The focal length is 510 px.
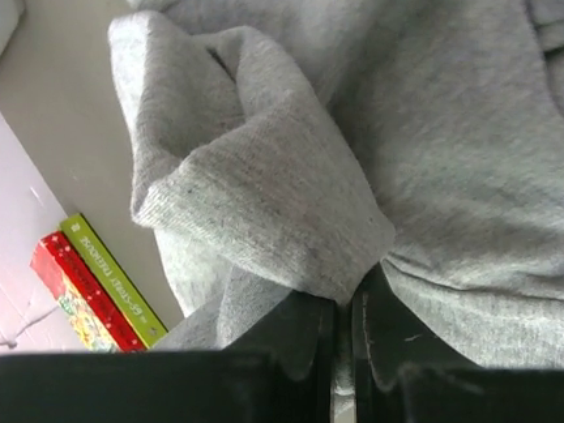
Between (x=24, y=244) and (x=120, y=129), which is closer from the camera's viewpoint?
(x=120, y=129)

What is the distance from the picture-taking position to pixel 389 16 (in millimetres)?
145

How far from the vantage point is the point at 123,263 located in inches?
20.76

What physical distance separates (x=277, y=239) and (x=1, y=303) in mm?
611

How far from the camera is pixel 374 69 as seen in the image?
6.16 inches

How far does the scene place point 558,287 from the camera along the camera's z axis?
0.14 m

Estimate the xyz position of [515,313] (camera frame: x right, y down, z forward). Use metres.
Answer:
(0.072, 0.032, 0.150)

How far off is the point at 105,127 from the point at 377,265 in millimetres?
294

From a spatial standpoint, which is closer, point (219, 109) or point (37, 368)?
point (37, 368)

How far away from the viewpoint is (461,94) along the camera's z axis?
0.14 meters

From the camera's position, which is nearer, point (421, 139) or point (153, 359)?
point (153, 359)

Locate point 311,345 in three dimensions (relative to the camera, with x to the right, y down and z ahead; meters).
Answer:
(0.005, 0.021, 0.081)

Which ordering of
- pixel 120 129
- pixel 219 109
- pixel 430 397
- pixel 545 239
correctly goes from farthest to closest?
pixel 120 129
pixel 219 109
pixel 545 239
pixel 430 397

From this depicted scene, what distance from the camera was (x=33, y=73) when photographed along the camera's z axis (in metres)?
0.43

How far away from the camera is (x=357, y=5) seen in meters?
0.15

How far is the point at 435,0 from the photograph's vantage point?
0.13 meters

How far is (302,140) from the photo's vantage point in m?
0.12

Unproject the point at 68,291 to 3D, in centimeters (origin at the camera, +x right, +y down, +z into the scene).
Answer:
(-21.8, 8.2, 55.5)

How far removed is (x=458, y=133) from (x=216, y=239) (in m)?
0.08

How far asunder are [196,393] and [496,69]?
4.83 inches

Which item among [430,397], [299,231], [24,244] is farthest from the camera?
[24,244]

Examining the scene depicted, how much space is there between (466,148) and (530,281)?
44 mm

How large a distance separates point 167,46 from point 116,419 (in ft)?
0.49
